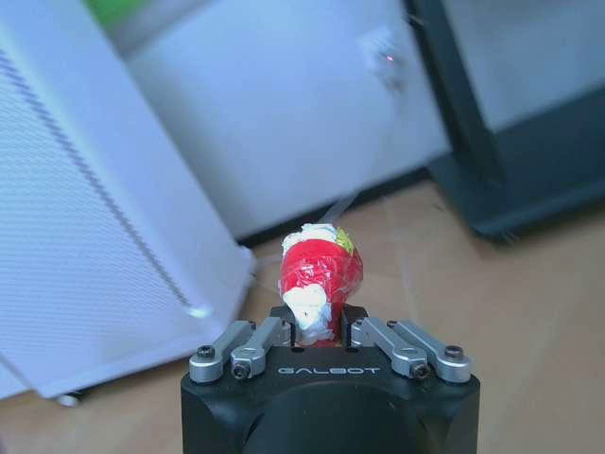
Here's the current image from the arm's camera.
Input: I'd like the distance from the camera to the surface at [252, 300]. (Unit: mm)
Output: 990 mm
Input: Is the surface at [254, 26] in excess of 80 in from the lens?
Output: No
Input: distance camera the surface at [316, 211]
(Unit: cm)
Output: 117.4 cm
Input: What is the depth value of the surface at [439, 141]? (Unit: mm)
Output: 1034 mm
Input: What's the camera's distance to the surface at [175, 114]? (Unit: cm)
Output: 108.6 cm
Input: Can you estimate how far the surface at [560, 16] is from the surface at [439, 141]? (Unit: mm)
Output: 378 mm
